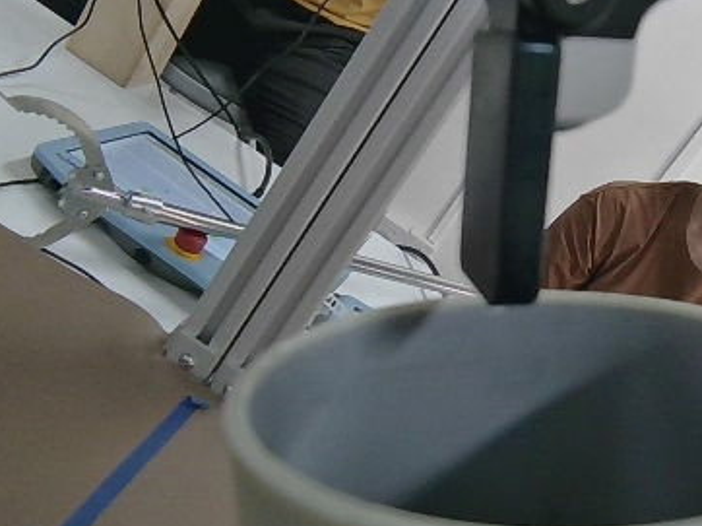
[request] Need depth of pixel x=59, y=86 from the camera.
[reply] ~43.2 in.
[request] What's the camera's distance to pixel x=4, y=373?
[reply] ~19.4 in.
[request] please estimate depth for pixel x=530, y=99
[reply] ~4.6 in.
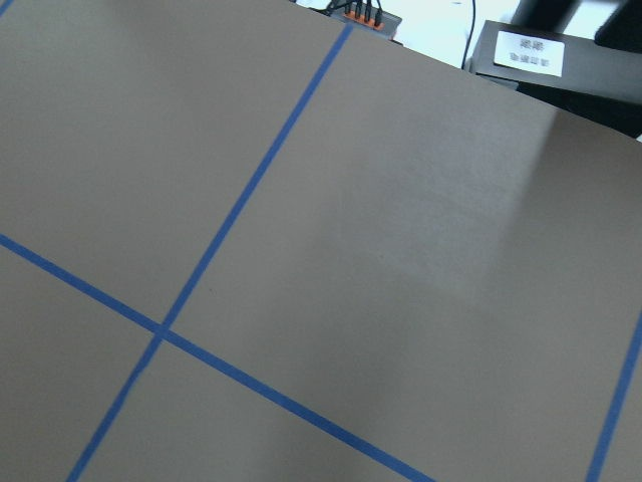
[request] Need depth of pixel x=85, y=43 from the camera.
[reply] ~21.7 in.
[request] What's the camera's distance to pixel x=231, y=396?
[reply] ~16.8 in.
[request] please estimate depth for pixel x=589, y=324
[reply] ~17.1 in.
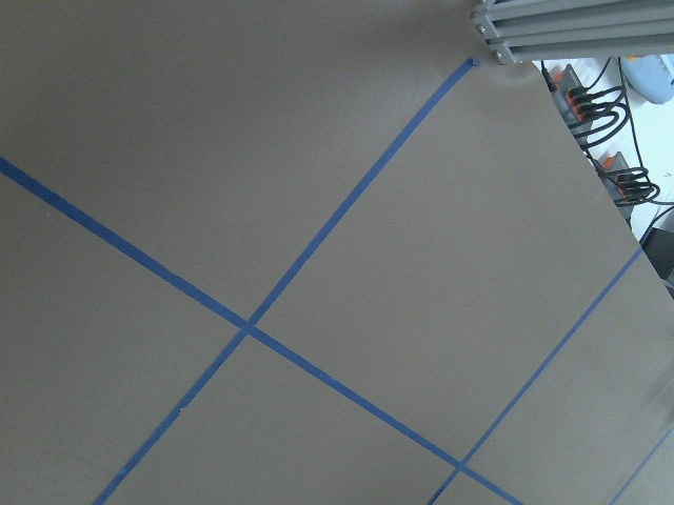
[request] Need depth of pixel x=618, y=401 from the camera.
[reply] ~31.0 in.
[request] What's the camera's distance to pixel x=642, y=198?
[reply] ~28.4 in.
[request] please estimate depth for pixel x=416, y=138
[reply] ~19.5 in.
